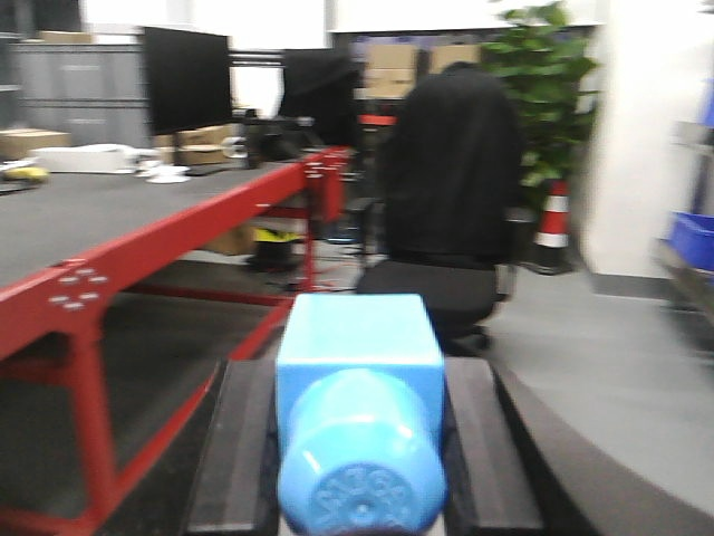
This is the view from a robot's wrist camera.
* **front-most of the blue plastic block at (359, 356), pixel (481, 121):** blue plastic block at (359, 356)
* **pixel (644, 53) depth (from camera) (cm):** 250.4
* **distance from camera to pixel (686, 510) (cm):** 6.6
